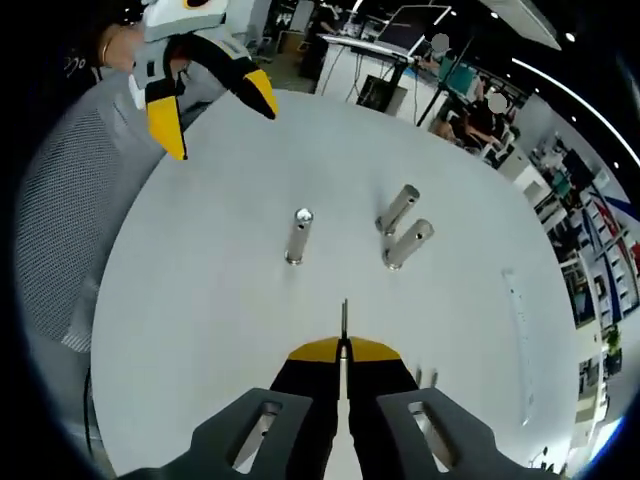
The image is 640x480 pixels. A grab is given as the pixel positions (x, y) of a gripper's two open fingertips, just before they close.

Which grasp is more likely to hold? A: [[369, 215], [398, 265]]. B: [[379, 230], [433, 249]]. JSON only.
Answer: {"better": "B", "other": "misses"}

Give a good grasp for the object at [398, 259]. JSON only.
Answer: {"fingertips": [[394, 229], [422, 259]]}

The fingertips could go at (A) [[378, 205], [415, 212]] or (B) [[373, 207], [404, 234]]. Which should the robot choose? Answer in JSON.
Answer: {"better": "A", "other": "misses"}

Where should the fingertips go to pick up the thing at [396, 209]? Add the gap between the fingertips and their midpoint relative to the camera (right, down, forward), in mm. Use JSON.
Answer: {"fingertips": [[383, 197], [412, 221]], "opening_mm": 41, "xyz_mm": [71, -37, 222]}

